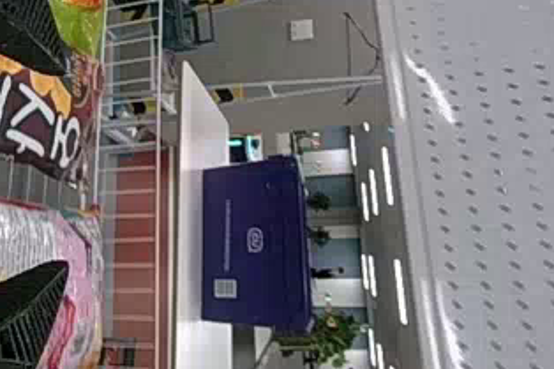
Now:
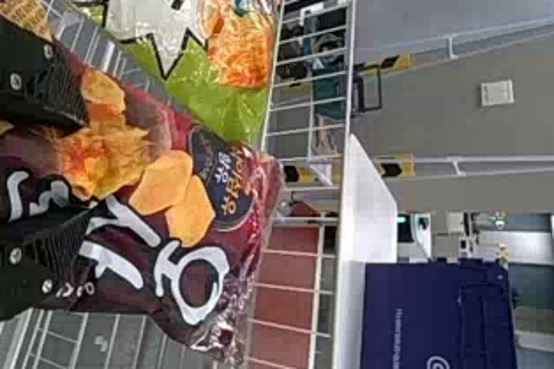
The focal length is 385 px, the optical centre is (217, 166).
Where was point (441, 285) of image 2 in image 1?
[255, 176]
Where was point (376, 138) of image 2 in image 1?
[210, 69]
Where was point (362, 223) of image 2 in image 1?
[198, 139]
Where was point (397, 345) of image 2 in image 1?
[228, 226]
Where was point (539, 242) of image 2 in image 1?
[342, 157]
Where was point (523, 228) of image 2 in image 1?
[331, 147]
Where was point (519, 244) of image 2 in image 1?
[330, 160]
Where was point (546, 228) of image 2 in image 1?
[346, 145]
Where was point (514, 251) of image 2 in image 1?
[326, 166]
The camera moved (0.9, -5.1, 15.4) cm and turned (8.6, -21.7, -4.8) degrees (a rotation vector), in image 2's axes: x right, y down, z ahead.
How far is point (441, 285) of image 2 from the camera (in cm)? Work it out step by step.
Same point in image 1: (255, 176)
Lens distortion: small
Corrected for the turn = (255, 176) rotated by (-8.6, 21.7, 4.8) degrees = (414, 250)
Parallax in y = 250 - 285 = -35 px
Pixels from centre = 250 - 166 = 84 px
Depth = (focal length * move down - pixels from centre * move ahead) / parallax = (385 * (-5.1) - 84 * 15.4) / (-35) = (-1963.5 - 1293.6) / (-35) = -3257.1 / (-35) = 93.1 cm
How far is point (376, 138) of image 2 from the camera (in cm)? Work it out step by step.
Same point in image 1: (210, 69)
Lens distortion: small
Corrected for the turn = (210, 69) rotated by (-8.6, 21.7, 4.8) degrees = (367, 131)
Parallax in x = 367 - 376 = -9 px, too small to triangulate
Depth by eye ≈ 210.9 cm
